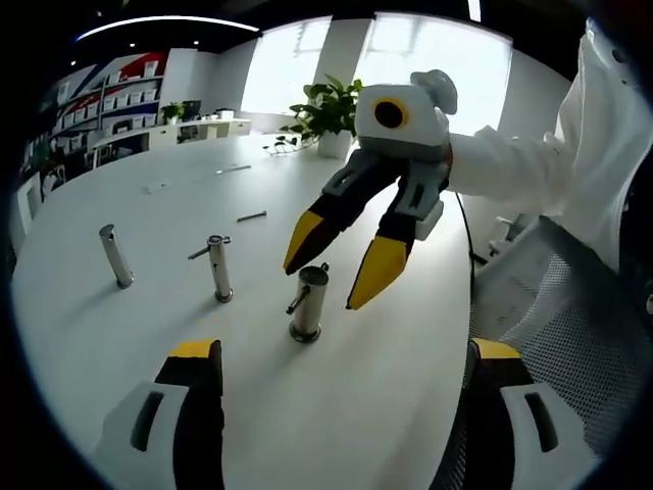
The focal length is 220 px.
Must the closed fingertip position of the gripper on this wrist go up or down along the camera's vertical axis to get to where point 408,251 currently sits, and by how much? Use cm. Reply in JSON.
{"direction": "up", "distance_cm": 5.8}

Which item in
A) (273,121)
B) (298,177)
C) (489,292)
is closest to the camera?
(489,292)

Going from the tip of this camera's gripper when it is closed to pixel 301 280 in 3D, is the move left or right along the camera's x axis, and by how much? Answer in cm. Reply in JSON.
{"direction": "left", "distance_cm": 2.8}

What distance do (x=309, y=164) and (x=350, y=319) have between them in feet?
1.91

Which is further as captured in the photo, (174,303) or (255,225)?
(255,225)

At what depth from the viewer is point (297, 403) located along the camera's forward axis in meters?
0.12

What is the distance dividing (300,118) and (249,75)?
12.530ft

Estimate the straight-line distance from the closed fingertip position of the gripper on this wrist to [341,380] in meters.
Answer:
0.05

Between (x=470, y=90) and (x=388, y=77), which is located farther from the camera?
(x=388, y=77)

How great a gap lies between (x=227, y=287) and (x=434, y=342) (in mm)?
204

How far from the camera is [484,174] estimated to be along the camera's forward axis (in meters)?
0.19

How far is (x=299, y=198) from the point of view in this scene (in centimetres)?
40.3

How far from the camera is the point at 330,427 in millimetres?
110

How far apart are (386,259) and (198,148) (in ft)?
2.91

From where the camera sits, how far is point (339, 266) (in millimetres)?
258

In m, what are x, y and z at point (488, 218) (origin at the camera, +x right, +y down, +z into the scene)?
(1.640, -0.346, 1.989)

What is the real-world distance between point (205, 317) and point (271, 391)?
8.5 cm

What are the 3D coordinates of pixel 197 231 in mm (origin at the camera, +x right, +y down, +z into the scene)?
(-194, -26, 247)

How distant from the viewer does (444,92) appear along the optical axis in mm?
123

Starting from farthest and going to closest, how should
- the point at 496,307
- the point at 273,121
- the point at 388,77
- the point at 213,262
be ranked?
the point at 273,121
the point at 388,77
the point at 496,307
the point at 213,262

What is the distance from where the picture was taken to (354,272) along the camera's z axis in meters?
0.26

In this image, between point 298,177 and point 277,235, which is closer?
point 277,235

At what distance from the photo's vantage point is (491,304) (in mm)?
246

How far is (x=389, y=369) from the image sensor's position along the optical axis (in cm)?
15.9

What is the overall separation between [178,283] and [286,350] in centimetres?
13.1

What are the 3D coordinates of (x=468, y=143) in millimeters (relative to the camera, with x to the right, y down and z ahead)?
(135, -113, 179)

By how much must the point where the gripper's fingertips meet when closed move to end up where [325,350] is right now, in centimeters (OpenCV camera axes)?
(-1.5, 2.3, 4.8)
